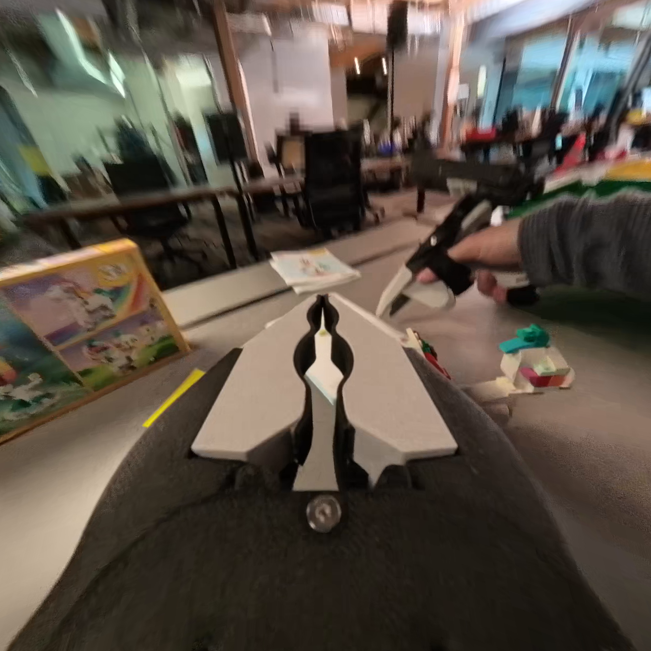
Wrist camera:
The camera's distance to pixel (159, 29) comes out to 3.921 m.
The actual distance between pixel (113, 84) and pixel (144, 351) is close to 6.380 m.
From the camera's viewpoint, the farther of pixel (359, 477) and pixel (434, 457) is pixel (359, 477).
Of pixel (113, 84) and pixel (179, 414), the camera is farther from pixel (113, 84).
